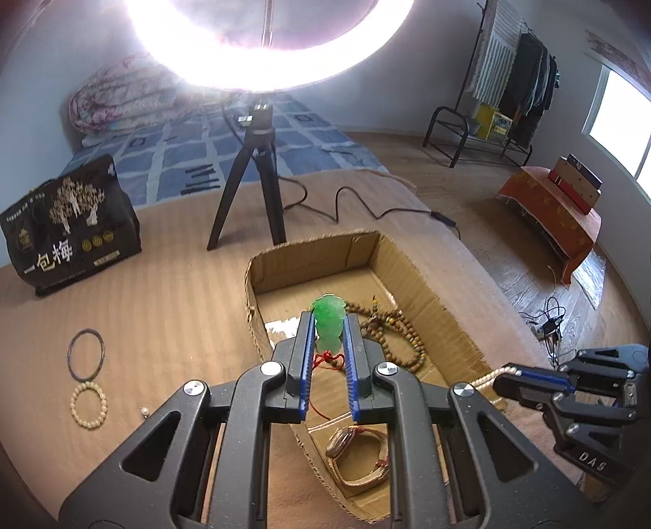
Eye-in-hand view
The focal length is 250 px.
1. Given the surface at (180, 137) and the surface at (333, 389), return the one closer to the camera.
surface at (333, 389)
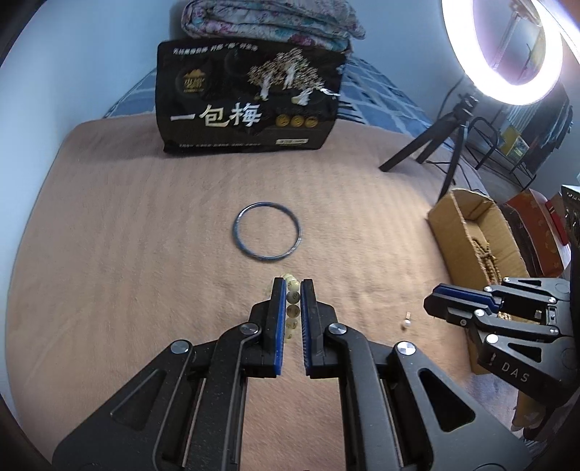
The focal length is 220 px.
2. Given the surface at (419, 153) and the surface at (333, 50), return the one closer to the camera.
surface at (333, 50)
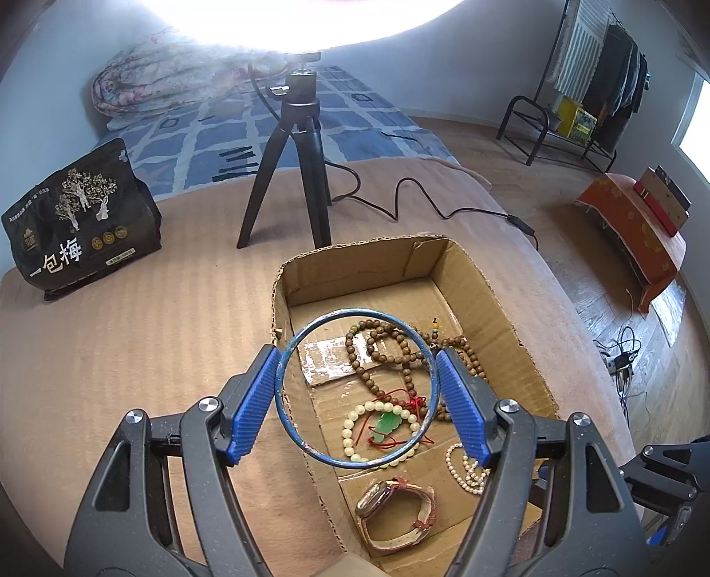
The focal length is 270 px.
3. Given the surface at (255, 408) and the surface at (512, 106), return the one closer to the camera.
surface at (255, 408)
